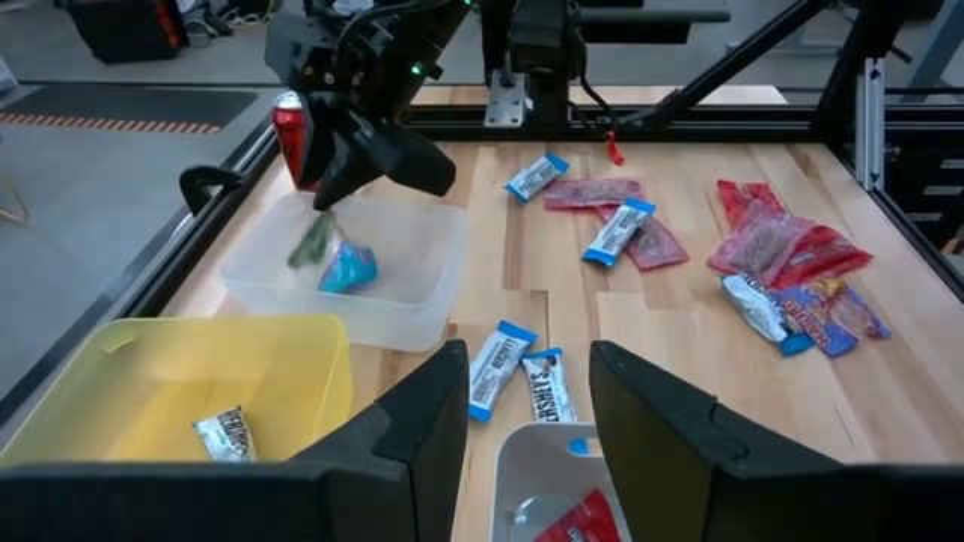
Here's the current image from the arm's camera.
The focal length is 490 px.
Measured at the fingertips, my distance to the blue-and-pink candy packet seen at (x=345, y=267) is 36.5 cm.
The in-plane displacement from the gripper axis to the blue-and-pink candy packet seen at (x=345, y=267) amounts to 14.0 cm to the left and 9.0 cm down.
